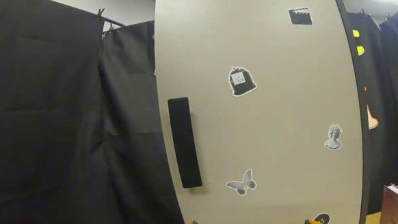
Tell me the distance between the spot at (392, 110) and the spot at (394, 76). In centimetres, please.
22.6

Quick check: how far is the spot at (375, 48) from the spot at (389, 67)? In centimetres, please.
16.9

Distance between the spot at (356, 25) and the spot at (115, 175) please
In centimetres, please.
164.0

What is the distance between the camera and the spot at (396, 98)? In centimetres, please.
80.9

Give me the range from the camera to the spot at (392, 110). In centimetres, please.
82.7

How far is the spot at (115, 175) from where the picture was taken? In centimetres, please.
97.0

